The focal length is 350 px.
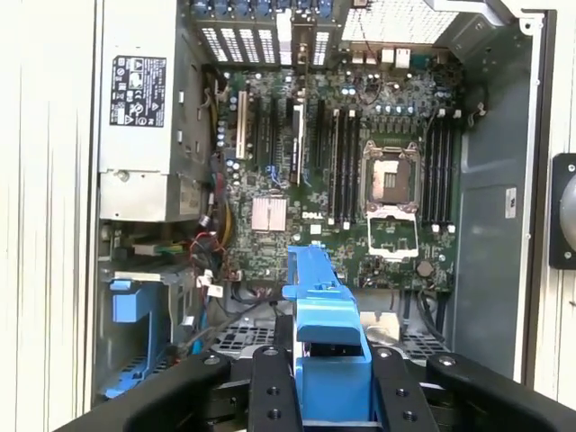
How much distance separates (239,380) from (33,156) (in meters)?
0.540

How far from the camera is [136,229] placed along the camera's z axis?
14.88 inches

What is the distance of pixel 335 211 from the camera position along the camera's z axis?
46.3cm

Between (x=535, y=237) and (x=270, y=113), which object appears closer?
(x=535, y=237)

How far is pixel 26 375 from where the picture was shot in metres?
0.497

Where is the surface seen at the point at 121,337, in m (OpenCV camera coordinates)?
(-0.184, 0.131, 0.383)

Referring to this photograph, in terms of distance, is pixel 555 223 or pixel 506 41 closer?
pixel 506 41

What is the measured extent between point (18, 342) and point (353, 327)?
0.586 metres

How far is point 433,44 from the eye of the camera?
16.66 inches

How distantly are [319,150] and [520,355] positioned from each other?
30.8 cm

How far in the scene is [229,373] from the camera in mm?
100

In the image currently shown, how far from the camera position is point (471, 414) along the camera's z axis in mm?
93

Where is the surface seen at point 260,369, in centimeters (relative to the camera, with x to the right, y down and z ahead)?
(-0.8, 4.1, 9.4)

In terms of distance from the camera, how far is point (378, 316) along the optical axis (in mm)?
388

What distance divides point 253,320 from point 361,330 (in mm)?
399

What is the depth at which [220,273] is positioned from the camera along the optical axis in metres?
0.440

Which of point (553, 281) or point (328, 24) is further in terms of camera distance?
point (553, 281)

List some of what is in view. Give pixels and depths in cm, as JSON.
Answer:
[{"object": "motherboard", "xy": [360, 162], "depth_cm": 46.2}]
